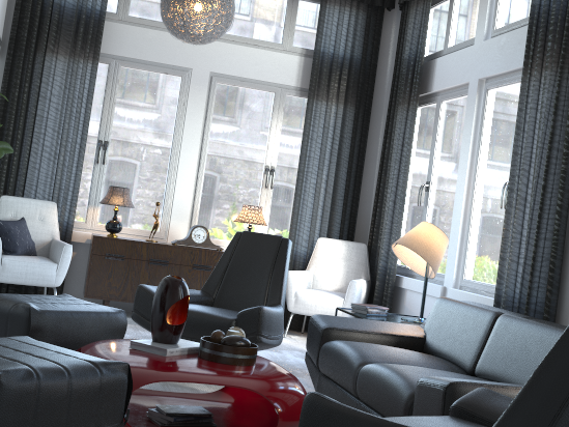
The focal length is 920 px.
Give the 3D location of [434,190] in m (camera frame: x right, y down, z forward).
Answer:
(1.16, -0.18, 7.07)

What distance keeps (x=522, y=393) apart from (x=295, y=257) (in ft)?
18.5

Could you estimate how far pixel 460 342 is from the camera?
4.44m

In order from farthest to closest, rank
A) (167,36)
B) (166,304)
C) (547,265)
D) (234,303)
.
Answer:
(167,36)
(234,303)
(547,265)
(166,304)

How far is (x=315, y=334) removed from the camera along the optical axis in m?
4.83

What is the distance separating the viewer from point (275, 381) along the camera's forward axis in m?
3.62

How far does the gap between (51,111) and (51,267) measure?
4.45 feet

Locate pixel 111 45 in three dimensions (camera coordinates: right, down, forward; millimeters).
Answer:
(-1431, -1394, 7577)

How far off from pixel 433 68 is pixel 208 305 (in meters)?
2.91

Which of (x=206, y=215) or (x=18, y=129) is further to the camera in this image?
(x=206, y=215)

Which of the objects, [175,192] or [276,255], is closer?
[276,255]

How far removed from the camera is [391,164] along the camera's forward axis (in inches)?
301

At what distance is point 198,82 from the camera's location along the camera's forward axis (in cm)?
775

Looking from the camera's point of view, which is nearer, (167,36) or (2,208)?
(2,208)

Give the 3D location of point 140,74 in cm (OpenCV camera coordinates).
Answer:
(-120, -117, 766)

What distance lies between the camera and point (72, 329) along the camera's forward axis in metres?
4.30

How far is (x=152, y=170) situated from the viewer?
770 cm

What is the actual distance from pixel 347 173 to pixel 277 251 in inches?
97.9

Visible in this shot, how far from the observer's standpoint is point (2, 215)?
7.10 meters

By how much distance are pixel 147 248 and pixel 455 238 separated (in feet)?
7.84

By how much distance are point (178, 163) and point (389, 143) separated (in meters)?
1.78

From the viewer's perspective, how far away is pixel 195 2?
5.98 metres

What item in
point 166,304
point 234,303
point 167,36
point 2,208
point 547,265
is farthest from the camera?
point 167,36
